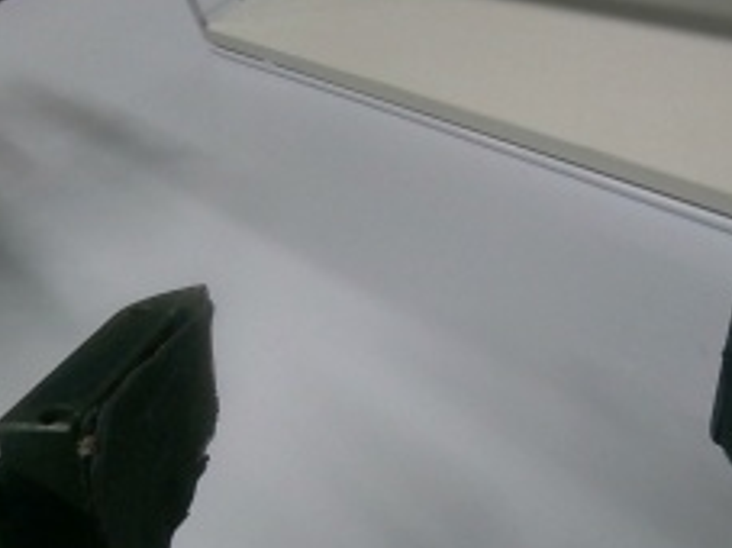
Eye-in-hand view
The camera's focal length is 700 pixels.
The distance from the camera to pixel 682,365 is 192 millimeters.
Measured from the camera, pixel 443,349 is 216 millimeters away.
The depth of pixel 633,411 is 186 millimeters.
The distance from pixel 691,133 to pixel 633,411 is 105 millimeters.
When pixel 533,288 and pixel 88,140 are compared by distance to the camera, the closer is pixel 533,288.
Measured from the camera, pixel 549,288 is 222 millimeters away.
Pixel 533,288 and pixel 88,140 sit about 243 millimeters from each other.
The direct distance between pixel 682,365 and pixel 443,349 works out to 69 millimeters.
